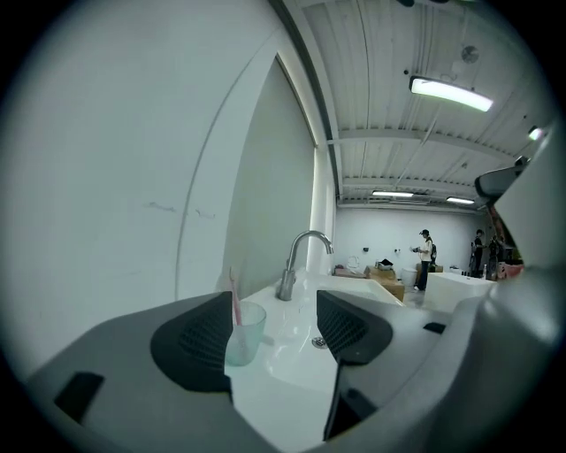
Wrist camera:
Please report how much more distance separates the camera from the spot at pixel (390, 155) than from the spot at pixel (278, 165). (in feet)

About 4.1 feet.

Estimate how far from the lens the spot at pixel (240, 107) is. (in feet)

About 0.9 feet.

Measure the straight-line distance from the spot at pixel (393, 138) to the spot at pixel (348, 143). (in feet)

About 2.7 feet.

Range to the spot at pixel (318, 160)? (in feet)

About 6.3 feet.

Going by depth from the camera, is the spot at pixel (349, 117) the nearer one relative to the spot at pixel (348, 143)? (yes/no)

Yes.

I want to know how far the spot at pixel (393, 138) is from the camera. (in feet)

About 4.9 feet.

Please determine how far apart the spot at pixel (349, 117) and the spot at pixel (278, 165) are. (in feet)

About 5.8 feet.

